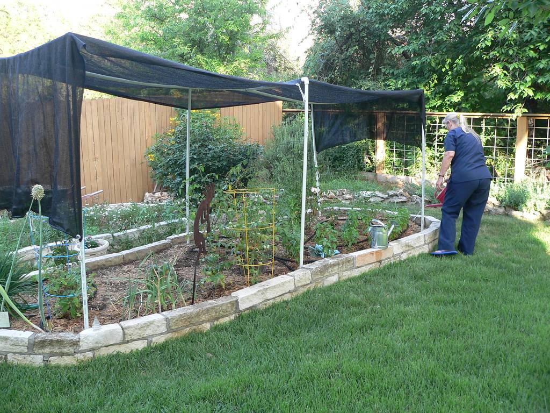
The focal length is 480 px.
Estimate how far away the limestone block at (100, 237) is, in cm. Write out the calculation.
Edge pixels: (90, 236), (113, 240)
Real span ≈ 28.9 cm
Apparent span = √((113 - 90)² + (240 - 236)²) = 23 px
Distance from the camera = focal length · real span / apparent span = 480 · 28.9 / 23 = 603.1 cm
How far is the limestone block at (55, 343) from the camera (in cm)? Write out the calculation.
Edge pixels: (33, 343), (78, 343)
Real span ≈ 30.8 cm
Apparent span = 78 - 33 = 45 px
Distance from the camera = focal length · real span / apparent span = 480 · 30.8 / 45 = 328.5 cm
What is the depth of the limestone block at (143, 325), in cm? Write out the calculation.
Edge pixels: (123, 332), (166, 321)
Real span ≈ 32.3 cm
Apparent span = √((166 - 123)² + (332 - 321)²) = 44 px
Distance from the camera = focal length · real span / apparent span = 480 · 32.3 / 44 = 352.4 cm
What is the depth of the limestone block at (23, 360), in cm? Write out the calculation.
Edge pixels: (7, 358), (43, 360)
Real span ≈ 24.8 cm
Apparent span = √((43 - 7)² + (360 - 358)²) = 36 px
Distance from the camera = focal length · real span / apparent span = 480 · 24.8 / 36 = 330.7 cm
